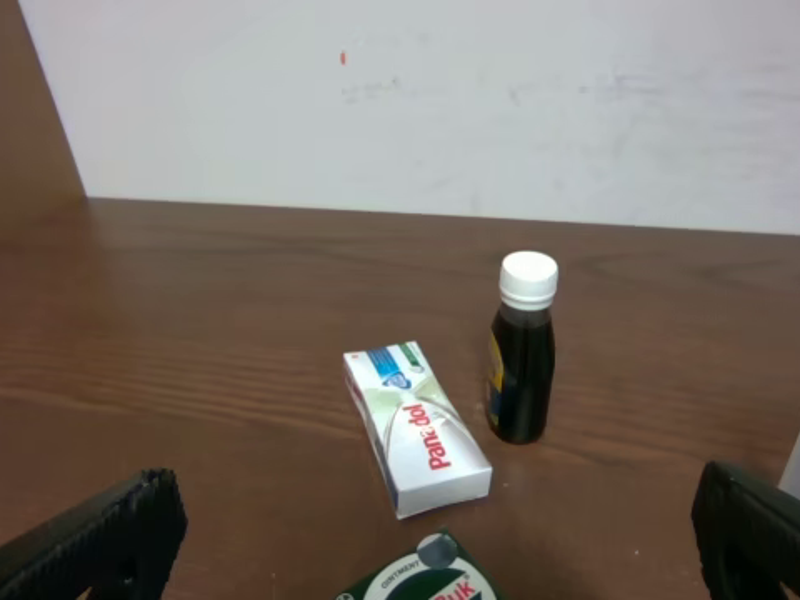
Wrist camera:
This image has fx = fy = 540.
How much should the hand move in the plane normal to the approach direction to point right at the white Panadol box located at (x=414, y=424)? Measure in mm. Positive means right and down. (-6, 117)
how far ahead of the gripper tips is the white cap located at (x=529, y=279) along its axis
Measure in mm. 178
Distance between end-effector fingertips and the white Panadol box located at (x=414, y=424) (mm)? 202
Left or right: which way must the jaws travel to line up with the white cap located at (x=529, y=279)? right
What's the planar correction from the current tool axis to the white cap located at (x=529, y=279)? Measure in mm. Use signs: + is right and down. (52, 37)
